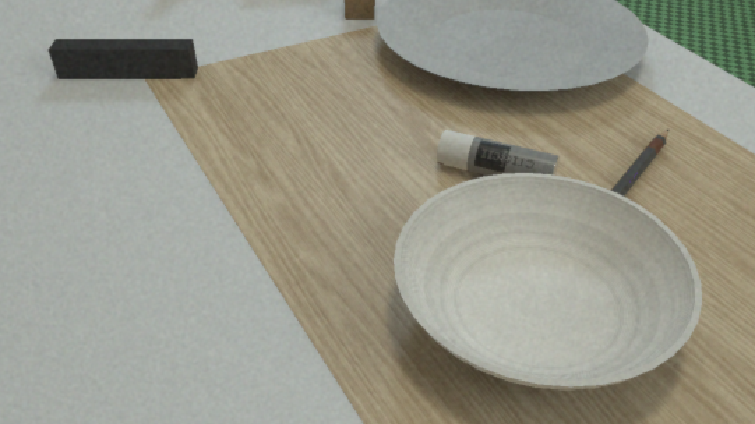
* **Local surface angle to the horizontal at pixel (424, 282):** 44 deg
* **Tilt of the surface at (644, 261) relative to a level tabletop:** 45 deg
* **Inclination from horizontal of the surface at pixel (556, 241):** 29 deg
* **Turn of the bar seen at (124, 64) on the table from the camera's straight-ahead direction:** 89 deg
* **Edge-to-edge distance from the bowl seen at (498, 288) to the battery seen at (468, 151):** 2.8cm
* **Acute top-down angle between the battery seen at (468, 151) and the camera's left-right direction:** 23 deg
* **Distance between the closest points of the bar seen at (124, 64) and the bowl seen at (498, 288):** 23.7cm
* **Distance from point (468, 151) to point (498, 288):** 10.1cm
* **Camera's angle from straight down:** 51 deg
